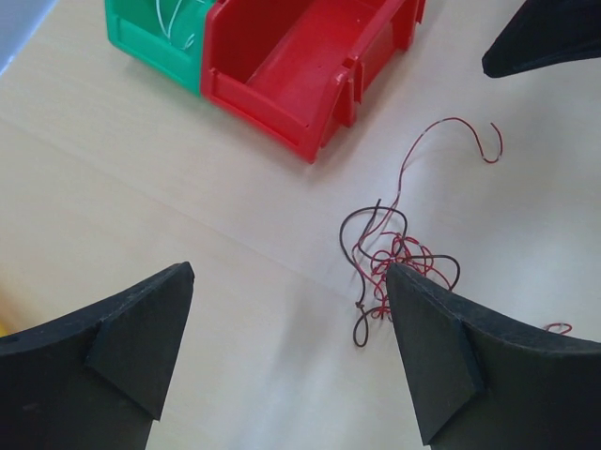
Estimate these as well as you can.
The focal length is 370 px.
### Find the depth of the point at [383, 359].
26.1 cm.

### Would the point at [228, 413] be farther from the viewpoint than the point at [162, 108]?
No.

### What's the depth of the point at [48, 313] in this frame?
31.4 cm.

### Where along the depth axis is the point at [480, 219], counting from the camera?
27.6 cm.

